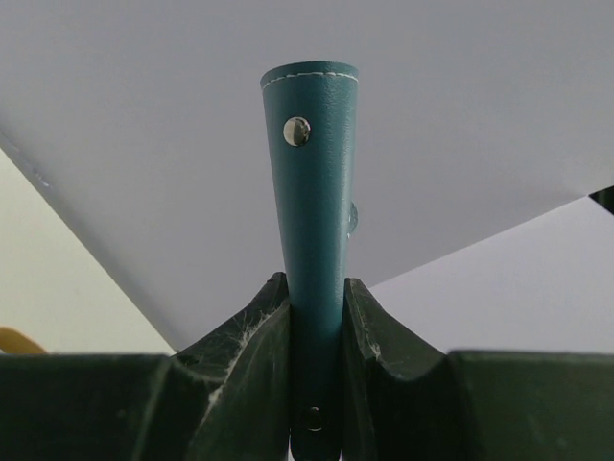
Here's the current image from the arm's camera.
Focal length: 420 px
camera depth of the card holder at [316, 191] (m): 0.101
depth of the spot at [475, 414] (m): 0.030
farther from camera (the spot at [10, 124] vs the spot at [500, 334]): spot at [500, 334]
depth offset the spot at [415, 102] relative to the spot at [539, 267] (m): -0.130
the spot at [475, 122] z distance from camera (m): 0.703
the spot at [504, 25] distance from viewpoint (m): 0.623
